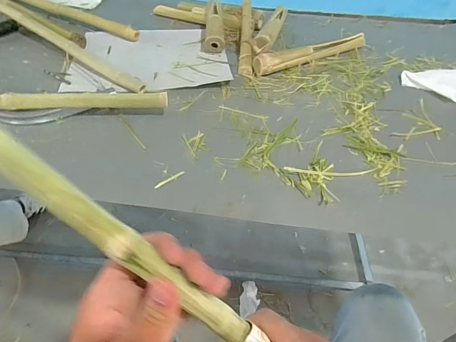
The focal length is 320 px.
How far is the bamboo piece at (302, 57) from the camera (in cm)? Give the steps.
Endpoints: (252, 66), (365, 43)
Physical span ≈ 21.8 cm
Span in the image = √((365 - 252)² + (66 - 43)²) = 115 px
Depth = focal length × physical span / span in the image = 320 × 21.8 / 115 = 60.7 cm
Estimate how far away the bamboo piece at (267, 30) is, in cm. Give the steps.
Endpoints: (287, 9), (254, 52)
Physical span ≈ 11.3 cm
Span in the image = √((287 - 254)² + (52 - 9)²) = 54 px
Depth = focal length × physical span / span in the image = 320 × 11.3 / 54 = 67.0 cm
